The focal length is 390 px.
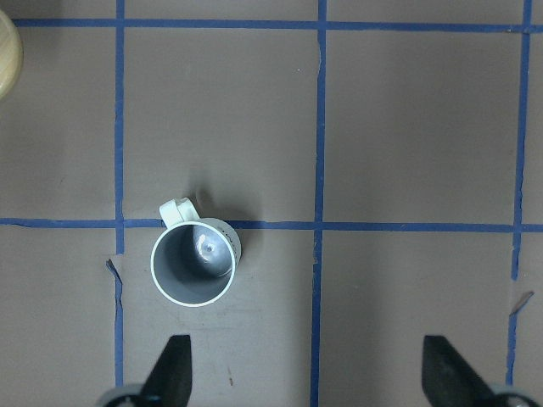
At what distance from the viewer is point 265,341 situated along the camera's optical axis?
480mm

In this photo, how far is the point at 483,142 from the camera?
46.9 centimetres

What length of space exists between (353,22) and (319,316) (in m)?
0.355

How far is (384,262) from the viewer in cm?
47.5

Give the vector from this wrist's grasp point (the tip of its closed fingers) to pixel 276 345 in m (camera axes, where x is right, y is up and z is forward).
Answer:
(-0.011, -0.116, 0.320)

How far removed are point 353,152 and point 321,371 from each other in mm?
271

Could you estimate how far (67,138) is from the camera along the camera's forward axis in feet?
1.539

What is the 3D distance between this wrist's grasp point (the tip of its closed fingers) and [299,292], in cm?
32.2

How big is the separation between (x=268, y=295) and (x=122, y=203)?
0.209 metres

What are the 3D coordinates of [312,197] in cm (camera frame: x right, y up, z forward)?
(4.5, 0.7, 47.2)

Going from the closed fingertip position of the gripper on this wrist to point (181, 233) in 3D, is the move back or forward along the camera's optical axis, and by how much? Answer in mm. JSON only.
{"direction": "forward", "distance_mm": 287}

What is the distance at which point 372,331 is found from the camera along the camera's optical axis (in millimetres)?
479

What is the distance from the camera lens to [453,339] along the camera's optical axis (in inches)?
18.87

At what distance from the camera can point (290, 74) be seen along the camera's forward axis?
466 millimetres

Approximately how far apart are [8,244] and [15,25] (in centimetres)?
26.3

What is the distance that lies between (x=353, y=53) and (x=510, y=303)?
0.357 meters

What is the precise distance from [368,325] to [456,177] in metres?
0.208

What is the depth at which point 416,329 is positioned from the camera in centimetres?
47.9

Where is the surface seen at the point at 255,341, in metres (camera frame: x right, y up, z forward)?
(-0.024, -0.170, 0.480)

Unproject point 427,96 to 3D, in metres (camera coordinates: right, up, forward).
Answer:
(0.181, 0.127, 0.467)

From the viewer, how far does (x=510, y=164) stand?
47.0cm

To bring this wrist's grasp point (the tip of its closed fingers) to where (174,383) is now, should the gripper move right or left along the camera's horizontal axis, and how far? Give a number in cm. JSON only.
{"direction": "left", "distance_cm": 4.3}
